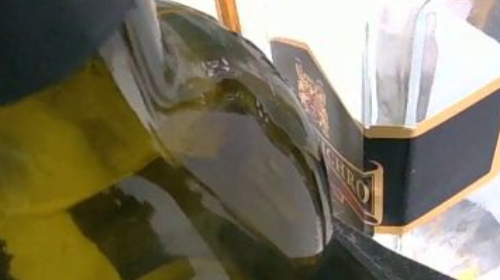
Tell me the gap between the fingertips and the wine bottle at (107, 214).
about 65 mm
